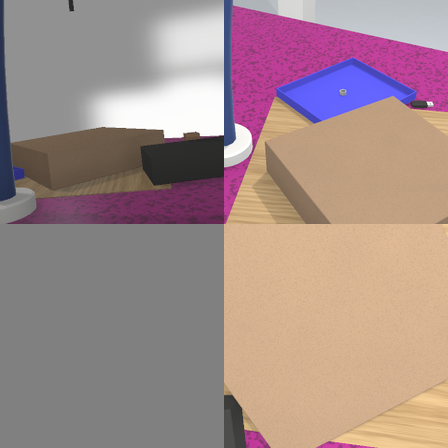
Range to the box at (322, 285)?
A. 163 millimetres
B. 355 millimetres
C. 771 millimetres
B. 355 millimetres
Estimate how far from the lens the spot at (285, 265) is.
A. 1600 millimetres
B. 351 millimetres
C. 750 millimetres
B. 351 millimetres
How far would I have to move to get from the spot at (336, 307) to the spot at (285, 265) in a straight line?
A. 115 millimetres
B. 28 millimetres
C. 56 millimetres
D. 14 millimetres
C. 56 millimetres
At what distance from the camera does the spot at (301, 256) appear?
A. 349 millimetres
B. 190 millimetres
A. 349 millimetres
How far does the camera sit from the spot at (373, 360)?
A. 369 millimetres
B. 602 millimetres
A. 369 millimetres
